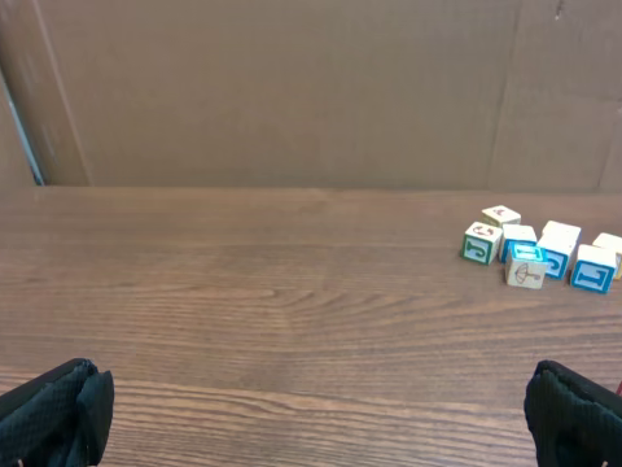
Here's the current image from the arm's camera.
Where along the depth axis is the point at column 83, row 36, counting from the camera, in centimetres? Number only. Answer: 57.6
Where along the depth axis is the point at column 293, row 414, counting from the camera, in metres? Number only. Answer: 0.283
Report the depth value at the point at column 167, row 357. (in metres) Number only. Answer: 0.335
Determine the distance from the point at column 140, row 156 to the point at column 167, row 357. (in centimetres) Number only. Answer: 41.9
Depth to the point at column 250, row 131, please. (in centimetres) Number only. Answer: 60.9
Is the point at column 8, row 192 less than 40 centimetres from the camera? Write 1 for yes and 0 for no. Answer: 0
